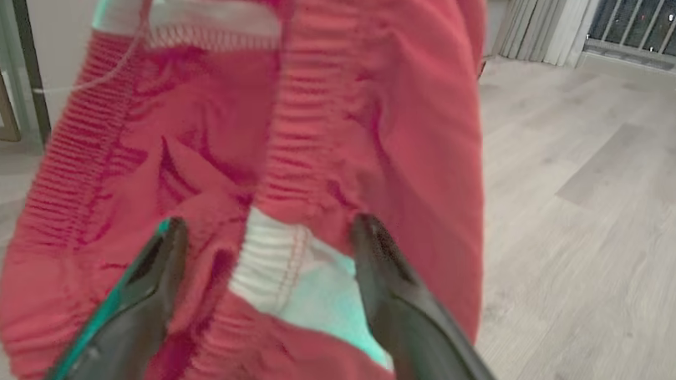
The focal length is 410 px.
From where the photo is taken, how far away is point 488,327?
36.33 inches

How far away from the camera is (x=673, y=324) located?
1.061 meters

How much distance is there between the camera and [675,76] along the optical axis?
325.9 cm

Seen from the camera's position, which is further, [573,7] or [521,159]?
[573,7]

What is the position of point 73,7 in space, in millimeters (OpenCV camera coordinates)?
(-767, -531, 1074)

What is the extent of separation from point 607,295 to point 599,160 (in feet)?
3.104

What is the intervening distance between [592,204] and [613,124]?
1096 mm

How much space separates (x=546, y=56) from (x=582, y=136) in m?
1.649

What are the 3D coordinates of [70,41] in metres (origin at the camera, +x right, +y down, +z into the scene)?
(-0.797, -0.445, 1.111)

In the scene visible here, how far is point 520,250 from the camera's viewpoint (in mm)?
1201

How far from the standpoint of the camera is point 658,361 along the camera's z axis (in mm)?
948

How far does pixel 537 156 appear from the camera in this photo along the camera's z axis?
1.791 meters

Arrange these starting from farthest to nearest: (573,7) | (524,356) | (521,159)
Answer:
(573,7) → (521,159) → (524,356)

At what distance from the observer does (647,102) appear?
2.914 meters

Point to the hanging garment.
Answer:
(332,69)

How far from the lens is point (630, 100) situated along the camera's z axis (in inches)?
113.67

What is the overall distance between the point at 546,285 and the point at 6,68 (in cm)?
166.1
